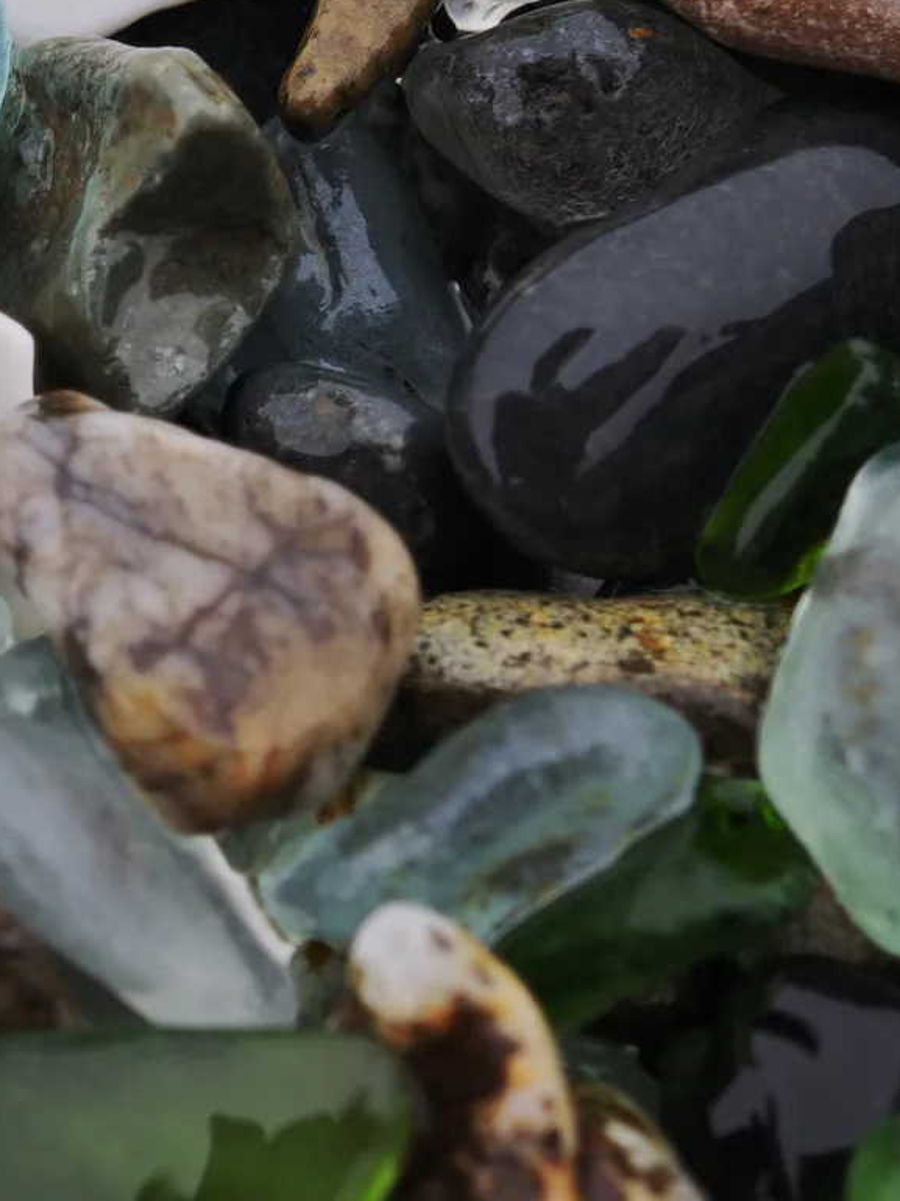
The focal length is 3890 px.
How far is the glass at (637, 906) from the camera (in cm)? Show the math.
Opposite edges: (540, 1003), (783, 823)
True span ≈ 2.0 cm
Apparent span = sqrt((783 - 540)^2 + (1003 - 823)^2) = 302 px
Distance = focal length * true span / apparent span = 3890 * 2.0 / 302 = 25.8 cm
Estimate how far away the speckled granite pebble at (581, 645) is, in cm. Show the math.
Opposite edges: (404, 680), (769, 685)
True span ≈ 2.2 cm
Apparent span = sqrt((769 - 404)^2 + (685 - 680)^2) = 365 px
Distance = focal length * true span / apparent span = 3890 * 2.2 / 365 = 23.4 cm
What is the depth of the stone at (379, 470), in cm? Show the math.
Opposite edges: (240, 377), (491, 566)
True span ≈ 2.2 cm
Apparent span = sqrt((491 - 240)^2 + (566 - 377)^2) = 314 px
Distance = focal length * true span / apparent span = 3890 * 2.2 / 314 = 27.3 cm
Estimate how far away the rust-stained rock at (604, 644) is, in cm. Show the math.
Opposite edges: (403, 683), (769, 685)
True span ≈ 2.2 cm
Apparent span = sqrt((769 - 403)^2 + (685 - 683)^2) = 366 px
Distance = focal length * true span / apparent span = 3890 * 2.2 / 366 = 23.4 cm
